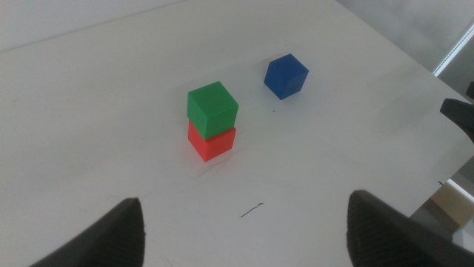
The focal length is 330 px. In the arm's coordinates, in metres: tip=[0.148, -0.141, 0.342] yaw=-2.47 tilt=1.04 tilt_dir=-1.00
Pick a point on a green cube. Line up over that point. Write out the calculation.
Green cube: at (212, 108)
Going straight down, the gripper lands: below the picture
Error right in the picture ≈ 0.001 m
Error up in the picture ≈ 0.248 m
Picture right, in the arm's axes = (cos(yaw), sin(yaw)) = (cos(-2.47), sin(-2.47)) = (-0.783, -0.622)
Picture up, in the arm's axes = (-sin(yaw), cos(yaw)) = (0.622, -0.783)
Move = error right × picture right + error up × picture up = 0.001 × (-0.783, -0.622) + 0.248 × (0.622, -0.783) = (0.153, -0.195) m
Target = tip + move = (0.148, -0.141) + (0.153, -0.195) = (0.301, -0.336) m
Length of the move = √(0.153² + (-0.195)²) = 0.248 m
Lined up to begin with (within 0.02 m)? 0.248 ≥ 0.02, so no
